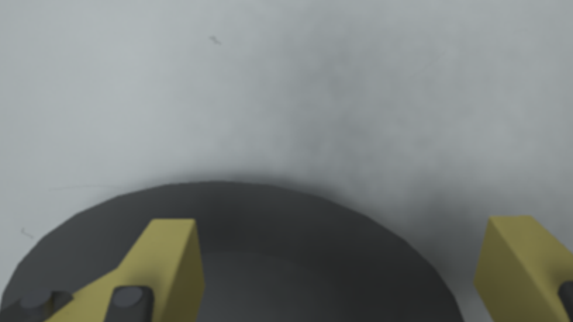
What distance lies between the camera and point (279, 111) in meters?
0.15

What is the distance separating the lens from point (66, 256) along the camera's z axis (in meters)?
0.16

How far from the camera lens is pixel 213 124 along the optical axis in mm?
155

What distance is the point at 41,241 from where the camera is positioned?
6.06 inches

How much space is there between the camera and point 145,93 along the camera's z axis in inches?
5.95

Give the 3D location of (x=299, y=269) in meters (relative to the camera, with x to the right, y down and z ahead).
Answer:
(0.006, 0.046, 0.179)

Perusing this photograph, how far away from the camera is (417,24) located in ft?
0.45

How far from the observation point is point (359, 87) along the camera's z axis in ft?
0.48

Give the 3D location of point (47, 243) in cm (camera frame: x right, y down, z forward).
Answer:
(-8.6, 3.0, 15.4)

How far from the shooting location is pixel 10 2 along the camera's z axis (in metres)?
0.14
